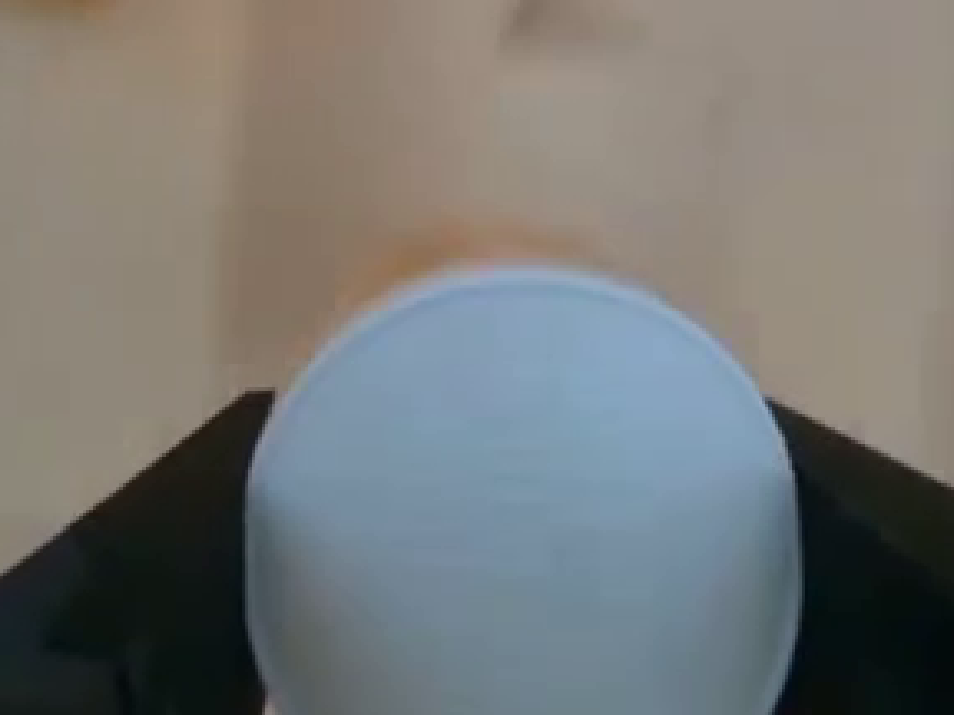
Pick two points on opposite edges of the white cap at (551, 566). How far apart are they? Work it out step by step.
Physical size ≈ 4.4 cm
Endpoints: (250, 566), (799, 566)
Size in the image = 799 - 250 = 549 px
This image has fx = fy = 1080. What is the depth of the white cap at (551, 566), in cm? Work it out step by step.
Depth = focal length · physical size / size in the image = 1080 · 4.4 / 549 = 8.7 cm
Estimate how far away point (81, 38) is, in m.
0.19
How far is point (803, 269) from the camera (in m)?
0.21
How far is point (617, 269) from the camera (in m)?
0.20
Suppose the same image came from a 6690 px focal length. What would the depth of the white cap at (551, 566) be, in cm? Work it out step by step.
Depth = focal length · physical size / size in the image = 6690 · 4.4 / 549 = 53.6 cm
